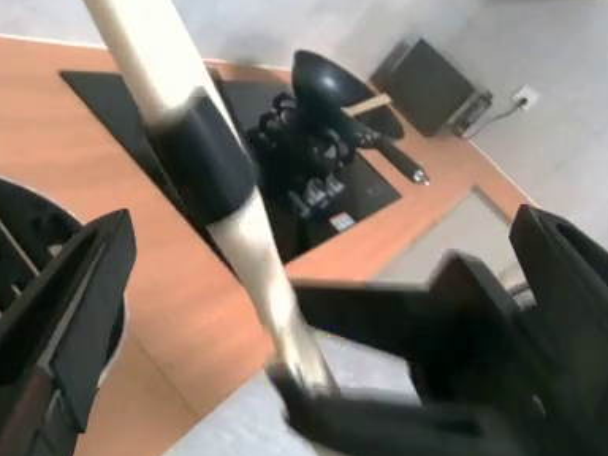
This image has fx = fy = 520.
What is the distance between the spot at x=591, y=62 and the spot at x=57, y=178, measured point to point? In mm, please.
I'd say 1539 mm.
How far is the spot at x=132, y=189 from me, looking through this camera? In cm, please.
I'd say 65.4 cm.
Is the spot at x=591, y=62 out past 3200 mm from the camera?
No.
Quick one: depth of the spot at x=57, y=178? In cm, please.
Depth: 57.9 cm.
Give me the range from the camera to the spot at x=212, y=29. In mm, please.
Close to 1034 mm.
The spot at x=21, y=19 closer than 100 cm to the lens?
Yes.
